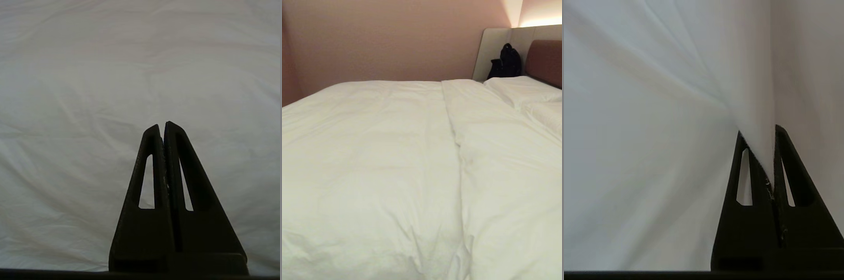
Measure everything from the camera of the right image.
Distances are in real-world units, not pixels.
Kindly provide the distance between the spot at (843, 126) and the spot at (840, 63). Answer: I get 4.0 cm.
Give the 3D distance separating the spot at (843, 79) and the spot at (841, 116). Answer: It comes to 2.4 cm.
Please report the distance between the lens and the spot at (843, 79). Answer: Its depth is about 14.7 cm.
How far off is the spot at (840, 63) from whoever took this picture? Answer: About 14.6 cm from the camera.
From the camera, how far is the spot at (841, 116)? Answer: The camera is 15.2 cm from the spot at (841, 116).
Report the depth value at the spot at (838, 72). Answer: Looks like 14.8 cm.
